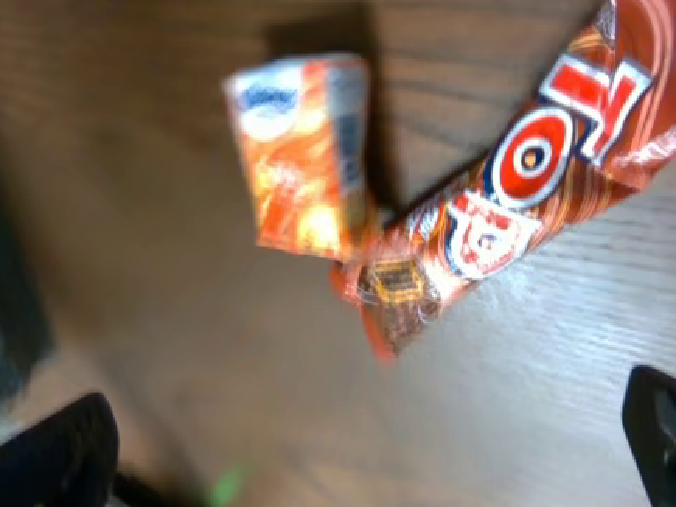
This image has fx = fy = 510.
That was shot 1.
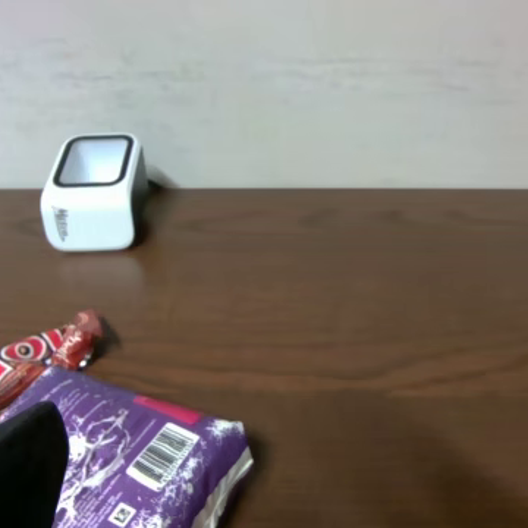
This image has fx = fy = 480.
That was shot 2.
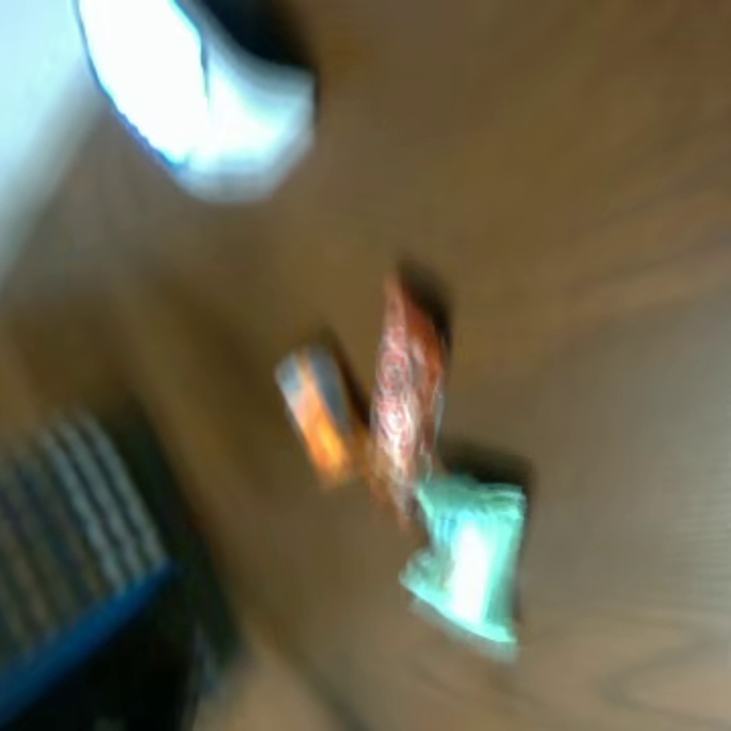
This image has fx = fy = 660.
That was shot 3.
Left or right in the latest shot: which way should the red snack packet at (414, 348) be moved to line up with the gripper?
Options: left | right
right
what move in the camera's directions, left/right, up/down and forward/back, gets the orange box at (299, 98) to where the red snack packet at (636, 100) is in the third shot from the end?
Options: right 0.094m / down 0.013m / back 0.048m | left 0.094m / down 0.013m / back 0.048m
right 0.094m / down 0.013m / back 0.048m
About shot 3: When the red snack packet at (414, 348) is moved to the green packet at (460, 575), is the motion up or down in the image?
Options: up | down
down
